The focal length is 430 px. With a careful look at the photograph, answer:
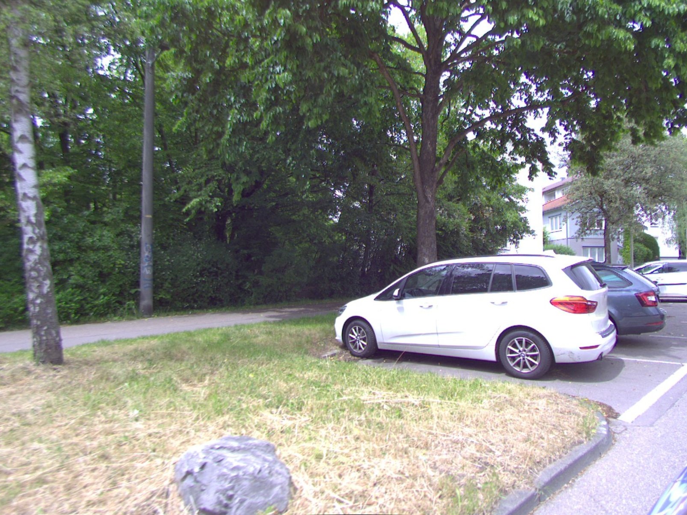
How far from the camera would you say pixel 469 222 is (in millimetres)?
20058

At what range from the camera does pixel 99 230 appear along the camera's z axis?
38.7ft

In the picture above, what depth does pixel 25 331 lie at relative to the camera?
9.40 m

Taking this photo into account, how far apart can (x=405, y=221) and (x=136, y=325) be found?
10276 mm

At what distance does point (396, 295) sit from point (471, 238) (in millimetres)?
15772

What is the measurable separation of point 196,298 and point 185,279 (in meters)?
0.75

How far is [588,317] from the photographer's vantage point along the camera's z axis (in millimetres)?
5144

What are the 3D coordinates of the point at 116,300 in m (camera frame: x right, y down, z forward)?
(-6.32, 1.16, 12.12)

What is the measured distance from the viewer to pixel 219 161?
13.3 m

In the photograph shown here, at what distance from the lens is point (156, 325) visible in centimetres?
984

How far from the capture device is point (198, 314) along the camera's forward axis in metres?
11.8

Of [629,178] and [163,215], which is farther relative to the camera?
[629,178]

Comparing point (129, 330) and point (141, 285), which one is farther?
point (141, 285)

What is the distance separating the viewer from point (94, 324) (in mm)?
10330

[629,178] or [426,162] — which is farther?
[629,178]

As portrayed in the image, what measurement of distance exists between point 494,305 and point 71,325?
374 inches

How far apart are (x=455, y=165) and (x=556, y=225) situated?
37.5m

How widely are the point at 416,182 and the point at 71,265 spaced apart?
9127mm

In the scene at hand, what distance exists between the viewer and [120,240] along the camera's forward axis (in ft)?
39.6

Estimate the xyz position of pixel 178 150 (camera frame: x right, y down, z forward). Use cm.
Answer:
(-520, -327, 1368)

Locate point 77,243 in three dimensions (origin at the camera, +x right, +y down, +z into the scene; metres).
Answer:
(-7.01, -0.35, 11.51)

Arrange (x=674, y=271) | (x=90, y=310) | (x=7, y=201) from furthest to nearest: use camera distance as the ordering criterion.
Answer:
(x=674, y=271) → (x=90, y=310) → (x=7, y=201)

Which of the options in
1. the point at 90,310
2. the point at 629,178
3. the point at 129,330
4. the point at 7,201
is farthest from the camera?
the point at 629,178
